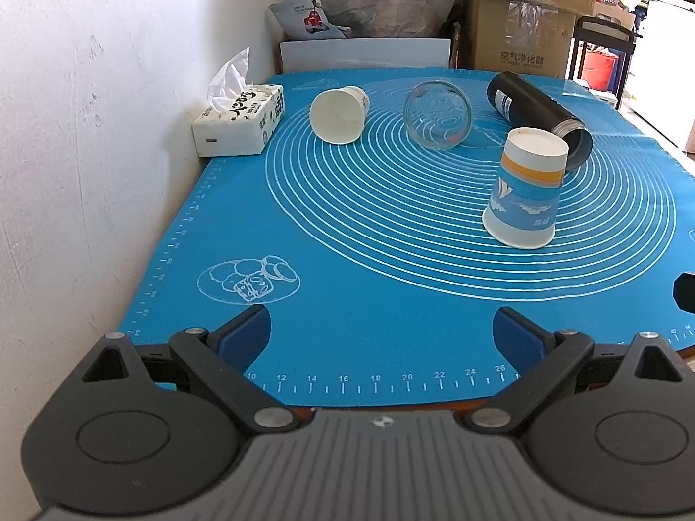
> With a barrier placed midway between the white paper cup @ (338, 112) and the black cylindrical bottle @ (522, 103), which side of it in the image, right or left, would the arm reach to grab the white paper cup?
Left
> Nudging the tissue box @ (241, 130) so it sits further from the image's vertical centre line means moving it which way, right or left?
Left
